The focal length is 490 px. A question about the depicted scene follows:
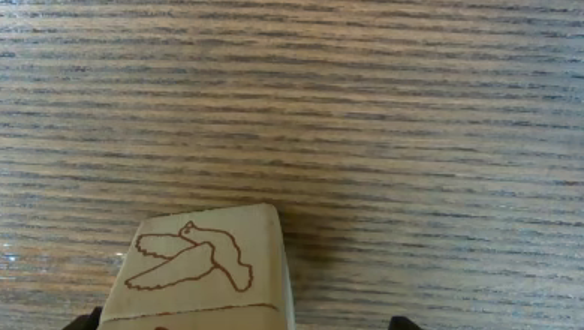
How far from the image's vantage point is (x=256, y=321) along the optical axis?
0.229 feet

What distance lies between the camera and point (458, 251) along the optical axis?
10.9 cm

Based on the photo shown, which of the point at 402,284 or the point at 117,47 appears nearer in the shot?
the point at 117,47

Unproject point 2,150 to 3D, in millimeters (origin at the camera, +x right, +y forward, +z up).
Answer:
(-60, 94, 3)

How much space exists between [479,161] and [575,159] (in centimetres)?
1.8

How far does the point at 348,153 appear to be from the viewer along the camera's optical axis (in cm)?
9.8

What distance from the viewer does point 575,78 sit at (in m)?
0.09

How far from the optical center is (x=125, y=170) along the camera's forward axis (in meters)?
0.10

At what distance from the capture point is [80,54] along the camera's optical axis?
0.284 feet

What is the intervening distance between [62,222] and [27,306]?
0.090 ft

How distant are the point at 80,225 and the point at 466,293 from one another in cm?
8.8

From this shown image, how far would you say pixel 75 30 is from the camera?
8.5 cm

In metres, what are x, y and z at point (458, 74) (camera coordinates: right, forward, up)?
(0.030, 0.092, 0.017)

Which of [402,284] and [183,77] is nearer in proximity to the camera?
[183,77]

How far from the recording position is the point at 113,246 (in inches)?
4.14

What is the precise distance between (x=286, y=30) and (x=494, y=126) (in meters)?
0.04

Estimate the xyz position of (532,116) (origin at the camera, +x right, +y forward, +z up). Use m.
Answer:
(0.045, 0.096, 0.009)

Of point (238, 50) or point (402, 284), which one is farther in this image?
point (402, 284)

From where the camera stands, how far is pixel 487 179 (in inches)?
3.99

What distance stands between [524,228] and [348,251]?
0.04 m
